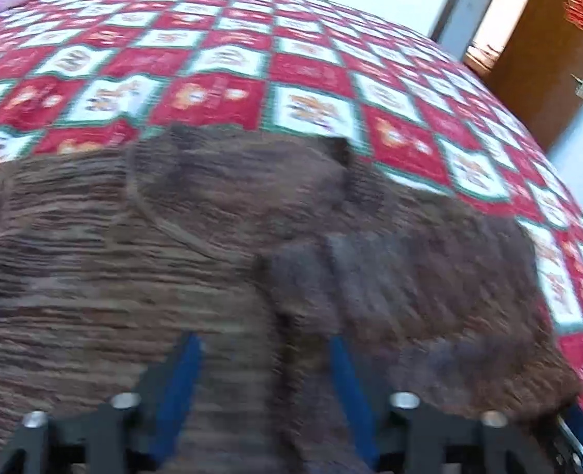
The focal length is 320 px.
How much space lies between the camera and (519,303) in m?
0.196

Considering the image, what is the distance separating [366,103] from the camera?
1.002 ft

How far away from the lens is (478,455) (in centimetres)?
5.6

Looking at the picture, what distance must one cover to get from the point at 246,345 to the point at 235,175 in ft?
0.333

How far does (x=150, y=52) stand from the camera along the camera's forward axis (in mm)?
293

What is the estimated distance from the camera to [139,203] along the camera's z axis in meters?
0.156

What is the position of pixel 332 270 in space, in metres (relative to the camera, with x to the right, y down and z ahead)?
(0.021, 0.017, 0.158)

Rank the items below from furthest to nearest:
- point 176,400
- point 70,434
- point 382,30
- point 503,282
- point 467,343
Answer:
point 382,30 → point 503,282 → point 467,343 → point 176,400 → point 70,434

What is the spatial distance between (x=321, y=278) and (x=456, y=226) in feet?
0.430

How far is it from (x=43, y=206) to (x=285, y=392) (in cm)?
16.0

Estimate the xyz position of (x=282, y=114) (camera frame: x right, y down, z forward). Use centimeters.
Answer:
(-0.6, -10.1, 24.9)

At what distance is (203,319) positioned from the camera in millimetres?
127

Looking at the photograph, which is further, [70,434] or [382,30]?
[382,30]

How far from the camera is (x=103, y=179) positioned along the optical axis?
158mm

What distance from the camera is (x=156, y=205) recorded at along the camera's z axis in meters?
0.157

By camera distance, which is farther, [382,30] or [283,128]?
[382,30]

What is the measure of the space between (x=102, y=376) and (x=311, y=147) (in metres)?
0.188
